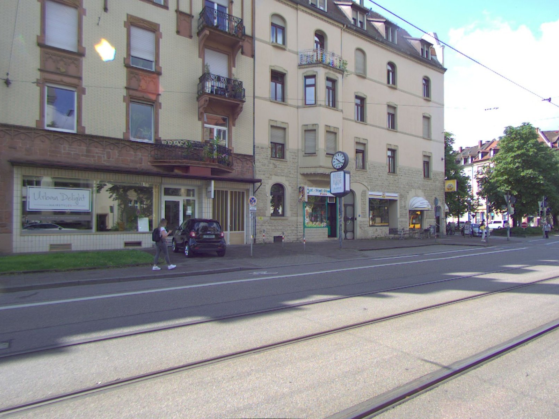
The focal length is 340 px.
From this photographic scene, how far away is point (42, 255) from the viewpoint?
1091 cm

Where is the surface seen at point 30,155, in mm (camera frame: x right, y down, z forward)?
(-10410, -2149, 14061)

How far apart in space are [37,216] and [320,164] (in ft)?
50.8

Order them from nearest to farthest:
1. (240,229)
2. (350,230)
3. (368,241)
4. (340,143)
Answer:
(240,229)
(368,241)
(340,143)
(350,230)

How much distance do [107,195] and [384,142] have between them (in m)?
20.8

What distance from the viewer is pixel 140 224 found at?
1683 centimetres

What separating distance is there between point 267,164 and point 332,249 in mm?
6733

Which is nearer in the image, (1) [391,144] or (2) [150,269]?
(2) [150,269]

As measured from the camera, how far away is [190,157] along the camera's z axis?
59.7ft

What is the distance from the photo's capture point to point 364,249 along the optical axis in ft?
61.9

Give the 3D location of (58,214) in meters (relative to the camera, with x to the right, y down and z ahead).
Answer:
(-9.55, 0.20, 14.60)

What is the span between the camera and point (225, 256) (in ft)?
45.6

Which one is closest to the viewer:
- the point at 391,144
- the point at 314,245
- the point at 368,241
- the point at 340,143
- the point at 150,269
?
the point at 150,269

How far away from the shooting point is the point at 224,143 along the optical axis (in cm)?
1970

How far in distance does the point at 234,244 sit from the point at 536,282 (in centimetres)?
1328

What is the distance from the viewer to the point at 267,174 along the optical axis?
2114 centimetres

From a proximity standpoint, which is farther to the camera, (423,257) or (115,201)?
(115,201)

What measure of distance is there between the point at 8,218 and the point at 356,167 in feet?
69.0

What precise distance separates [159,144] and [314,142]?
978cm

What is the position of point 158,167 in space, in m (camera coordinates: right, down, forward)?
(-6.11, -2.05, 17.24)

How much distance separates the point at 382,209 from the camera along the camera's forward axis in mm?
29622

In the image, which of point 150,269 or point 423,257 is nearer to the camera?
point 150,269

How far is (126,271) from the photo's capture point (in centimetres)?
1012
